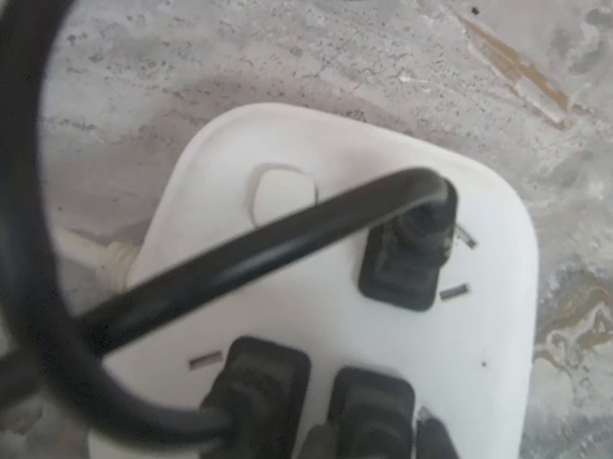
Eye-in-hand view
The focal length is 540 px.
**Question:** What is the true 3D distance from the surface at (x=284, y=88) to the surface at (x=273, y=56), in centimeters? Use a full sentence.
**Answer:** In the real scene, the surface at (x=284, y=88) and the surface at (x=273, y=56) are separated by 1.1 centimeters, point to point.

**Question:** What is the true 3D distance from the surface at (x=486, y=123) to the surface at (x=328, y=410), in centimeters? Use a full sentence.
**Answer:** In the real scene, the surface at (x=486, y=123) and the surface at (x=328, y=410) are separated by 9.7 centimeters, point to point.

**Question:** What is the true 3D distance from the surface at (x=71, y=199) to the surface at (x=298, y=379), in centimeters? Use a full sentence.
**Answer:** In the real scene, the surface at (x=71, y=199) and the surface at (x=298, y=379) are separated by 8.6 centimeters, point to point.

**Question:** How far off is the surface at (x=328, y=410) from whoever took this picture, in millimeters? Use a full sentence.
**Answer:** The range from the camera to the surface at (x=328, y=410) is 122 millimeters.

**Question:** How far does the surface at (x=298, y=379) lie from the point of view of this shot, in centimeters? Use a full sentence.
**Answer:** The surface at (x=298, y=379) lies at roughly 12.1 centimeters from the camera.

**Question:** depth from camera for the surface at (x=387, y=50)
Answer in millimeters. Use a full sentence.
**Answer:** From the lens, the surface at (x=387, y=50) is about 172 millimeters away.

